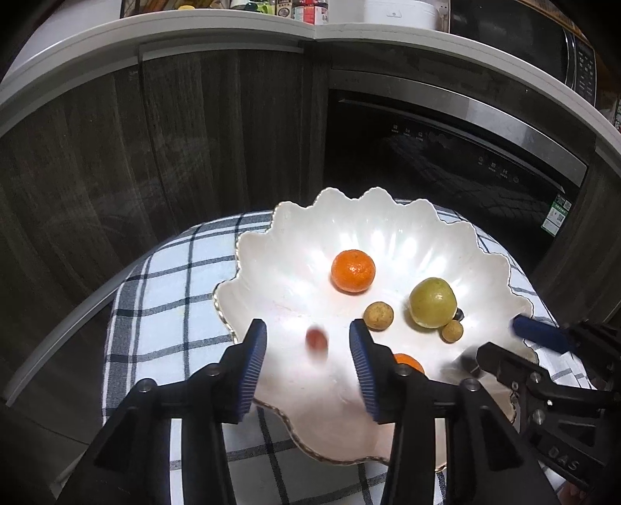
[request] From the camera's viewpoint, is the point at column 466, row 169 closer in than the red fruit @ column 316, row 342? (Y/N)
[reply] N.
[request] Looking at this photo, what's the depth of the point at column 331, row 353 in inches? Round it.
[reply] 8 inches.
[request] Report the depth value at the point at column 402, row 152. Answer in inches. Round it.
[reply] 17 inches.
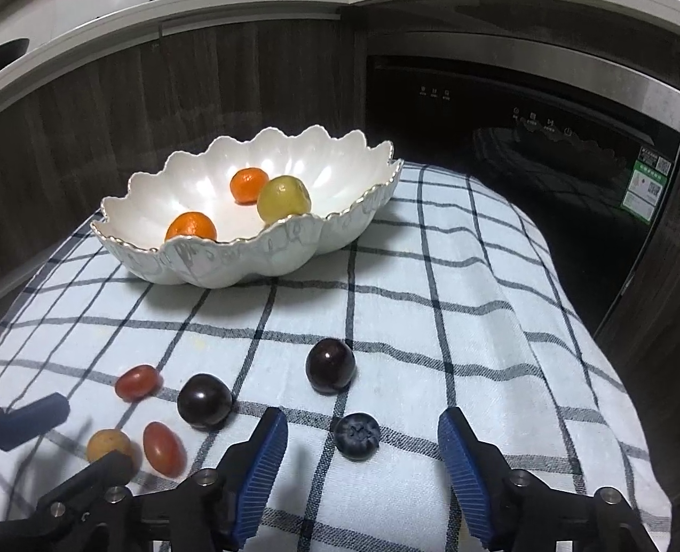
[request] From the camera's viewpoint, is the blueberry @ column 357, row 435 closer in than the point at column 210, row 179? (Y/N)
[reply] Y.
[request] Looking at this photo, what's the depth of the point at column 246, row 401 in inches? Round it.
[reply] 6 inches.
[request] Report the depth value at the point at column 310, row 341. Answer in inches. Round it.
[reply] 8 inches.
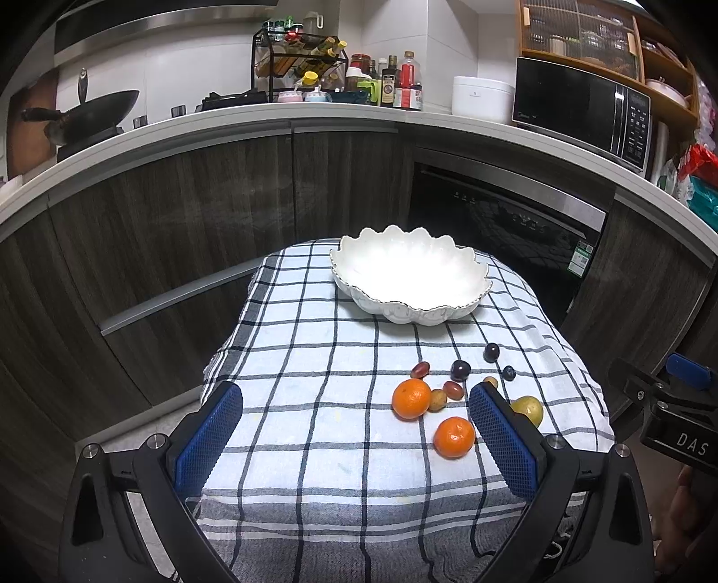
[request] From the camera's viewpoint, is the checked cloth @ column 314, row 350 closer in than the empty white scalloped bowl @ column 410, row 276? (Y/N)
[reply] Y.
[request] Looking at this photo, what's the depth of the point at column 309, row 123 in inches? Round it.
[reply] 22 inches.
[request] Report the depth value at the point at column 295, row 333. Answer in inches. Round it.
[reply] 16 inches.
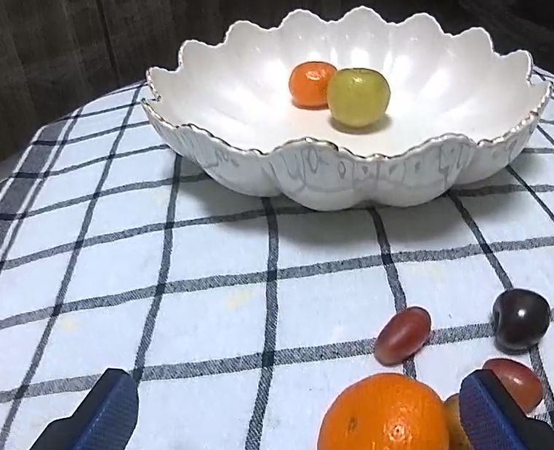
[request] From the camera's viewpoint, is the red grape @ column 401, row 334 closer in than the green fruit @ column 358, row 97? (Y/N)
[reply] Y.
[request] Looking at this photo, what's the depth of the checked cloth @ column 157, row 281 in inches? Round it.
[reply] 9 inches.
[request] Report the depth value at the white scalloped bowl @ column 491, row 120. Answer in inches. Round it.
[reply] 12 inches.
